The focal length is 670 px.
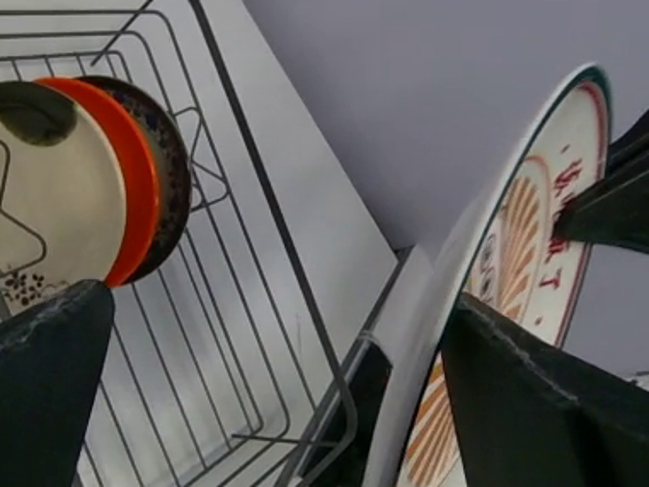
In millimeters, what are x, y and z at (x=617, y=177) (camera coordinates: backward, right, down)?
(-237, 102, -23)

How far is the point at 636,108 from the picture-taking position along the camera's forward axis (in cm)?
69.9

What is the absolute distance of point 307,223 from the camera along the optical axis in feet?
2.476

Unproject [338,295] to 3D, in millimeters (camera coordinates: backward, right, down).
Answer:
(-767, 14, 57)

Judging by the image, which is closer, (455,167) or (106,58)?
(106,58)

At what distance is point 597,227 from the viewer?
0.240 meters

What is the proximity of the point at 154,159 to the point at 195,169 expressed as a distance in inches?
8.42

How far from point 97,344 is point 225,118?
22.29 inches

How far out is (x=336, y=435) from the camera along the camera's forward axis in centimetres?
69.5

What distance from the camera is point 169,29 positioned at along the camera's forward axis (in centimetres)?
64.8

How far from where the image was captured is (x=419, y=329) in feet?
0.453

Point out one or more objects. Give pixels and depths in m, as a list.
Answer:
- cream plate (43, 200): 0.412 m
- rack (247, 373): 0.627 m
- solid orange plate (132, 177): 0.407 m

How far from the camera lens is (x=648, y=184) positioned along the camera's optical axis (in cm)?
24.1

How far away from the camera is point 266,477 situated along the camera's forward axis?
57.1 centimetres

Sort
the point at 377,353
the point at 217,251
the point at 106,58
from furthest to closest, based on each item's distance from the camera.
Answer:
the point at 377,353 → the point at 217,251 → the point at 106,58

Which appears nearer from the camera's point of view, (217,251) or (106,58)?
(106,58)

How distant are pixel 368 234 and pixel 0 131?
0.515 metres

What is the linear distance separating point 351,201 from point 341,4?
0.770ft
